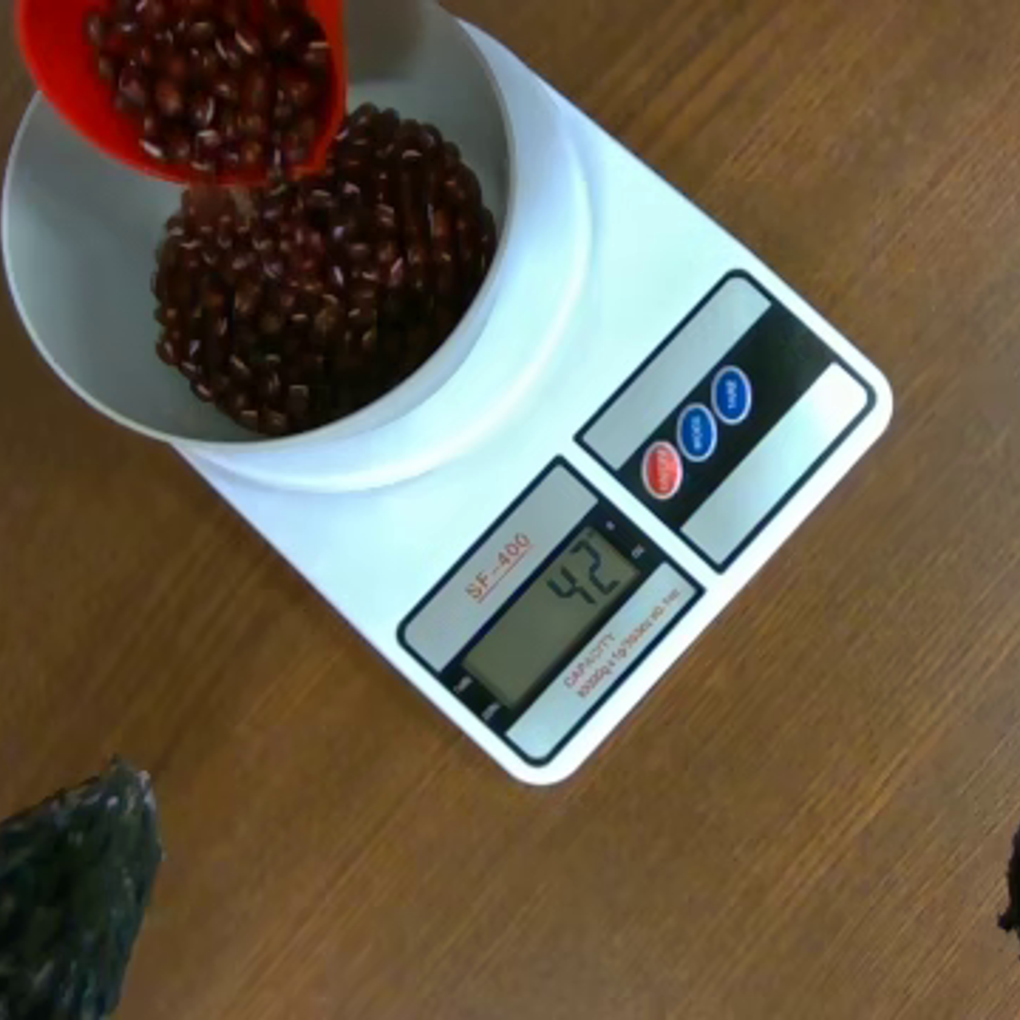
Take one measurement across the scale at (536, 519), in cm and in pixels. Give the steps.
Actual span ≈ 15.1 cm
Opposite edges: (307, 577), (661, 179)
Span in the image = √((661 - 307)² + (577 - 179)²) = 533 px
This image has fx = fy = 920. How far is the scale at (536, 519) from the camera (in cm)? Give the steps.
Distance from the camera = focal length · actual span / span in the image = 920 · 15.1 / 533 = 26.1 cm
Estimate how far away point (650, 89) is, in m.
0.294
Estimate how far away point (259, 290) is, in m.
0.236
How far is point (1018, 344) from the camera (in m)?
0.273
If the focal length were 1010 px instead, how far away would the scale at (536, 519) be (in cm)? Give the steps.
Distance from the camera = focal length · actual span / span in the image = 1010 · 15.1 / 533 = 28.6 cm
